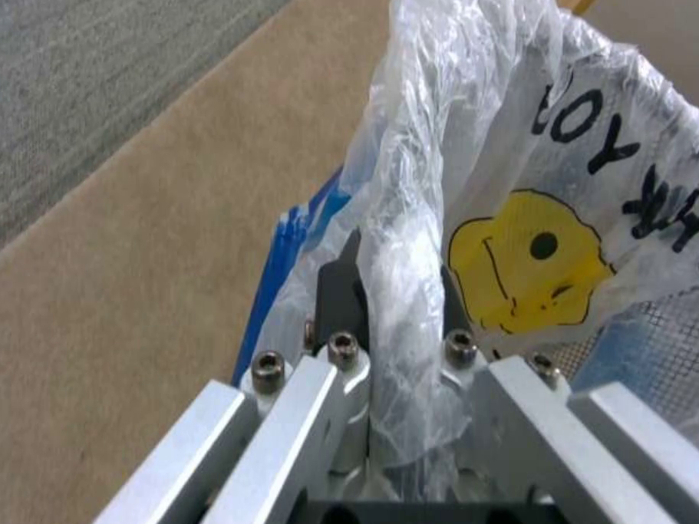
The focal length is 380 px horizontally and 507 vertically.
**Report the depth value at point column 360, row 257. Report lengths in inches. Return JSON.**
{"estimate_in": 4.5}

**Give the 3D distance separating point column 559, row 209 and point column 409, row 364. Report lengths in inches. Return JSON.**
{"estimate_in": 6.1}

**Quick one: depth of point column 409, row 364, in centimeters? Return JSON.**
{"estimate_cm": 9.5}

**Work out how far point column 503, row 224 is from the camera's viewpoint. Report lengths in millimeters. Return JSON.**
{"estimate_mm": 221}

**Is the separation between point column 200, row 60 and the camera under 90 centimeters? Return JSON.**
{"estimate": true}

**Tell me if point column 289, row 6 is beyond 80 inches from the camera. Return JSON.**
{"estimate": false}

